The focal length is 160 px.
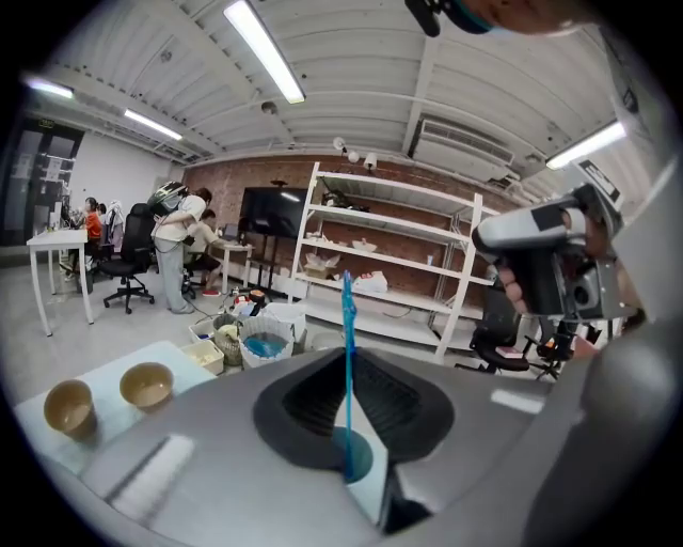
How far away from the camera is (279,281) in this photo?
8.627 ft

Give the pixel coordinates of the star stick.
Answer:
(348,352)

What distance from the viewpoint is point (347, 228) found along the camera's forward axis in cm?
236.3

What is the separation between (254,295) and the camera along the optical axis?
193.2 cm

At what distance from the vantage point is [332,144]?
219.5cm

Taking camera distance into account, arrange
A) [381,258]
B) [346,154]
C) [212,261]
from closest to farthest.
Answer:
[381,258] → [212,261] → [346,154]

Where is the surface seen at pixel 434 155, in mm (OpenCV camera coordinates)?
(1228, -1608, 1747)

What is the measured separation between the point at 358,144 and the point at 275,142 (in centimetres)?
156.5

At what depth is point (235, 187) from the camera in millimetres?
2656

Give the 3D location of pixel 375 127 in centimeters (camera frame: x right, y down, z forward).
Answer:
(43.4, -210.3, 184.4)

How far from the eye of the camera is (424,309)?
2248 millimetres

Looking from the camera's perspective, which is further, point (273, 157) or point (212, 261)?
point (273, 157)

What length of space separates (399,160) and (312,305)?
2460 mm

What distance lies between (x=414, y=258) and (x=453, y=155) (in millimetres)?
1533

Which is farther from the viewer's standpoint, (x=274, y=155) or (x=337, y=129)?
(x=274, y=155)

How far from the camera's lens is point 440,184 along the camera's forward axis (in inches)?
82.58

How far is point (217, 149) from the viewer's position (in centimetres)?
256.0

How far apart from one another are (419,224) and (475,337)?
4.178 ft
